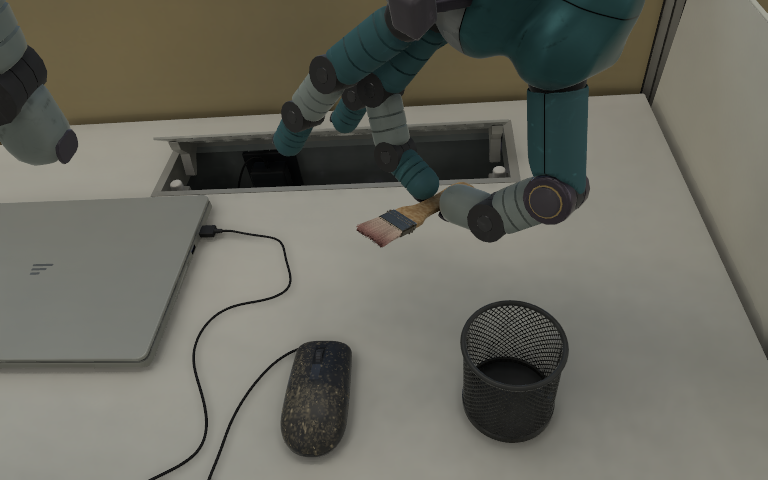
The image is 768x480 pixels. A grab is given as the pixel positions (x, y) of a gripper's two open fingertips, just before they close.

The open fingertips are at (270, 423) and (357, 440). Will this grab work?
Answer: Yes

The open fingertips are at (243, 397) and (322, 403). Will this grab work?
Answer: No

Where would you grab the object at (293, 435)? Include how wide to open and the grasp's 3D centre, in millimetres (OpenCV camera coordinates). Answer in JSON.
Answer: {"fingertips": [[278, 398], [360, 399]], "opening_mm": 77, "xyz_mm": [-60, 147, 526]}

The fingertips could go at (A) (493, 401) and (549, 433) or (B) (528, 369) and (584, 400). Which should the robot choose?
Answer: B

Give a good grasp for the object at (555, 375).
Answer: [[542, 367], [578, 373]]

